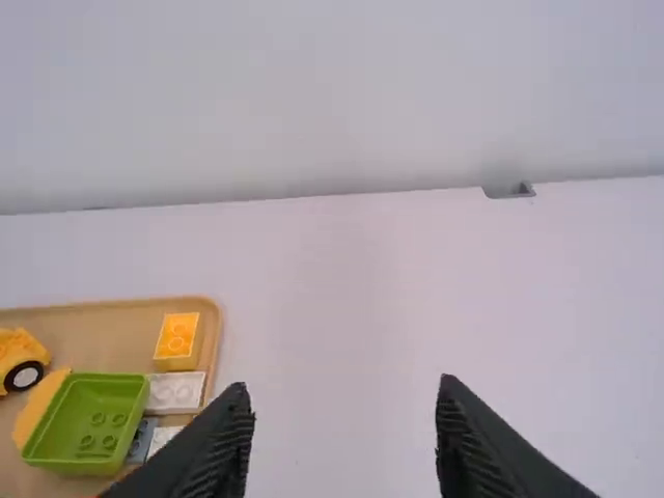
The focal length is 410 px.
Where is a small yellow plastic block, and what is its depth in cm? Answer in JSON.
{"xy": [178, 342], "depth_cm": 35.3}
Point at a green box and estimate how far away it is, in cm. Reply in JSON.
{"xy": [84, 433], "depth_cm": 29.5}
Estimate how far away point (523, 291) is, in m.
0.417
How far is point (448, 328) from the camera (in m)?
0.386
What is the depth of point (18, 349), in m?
0.349
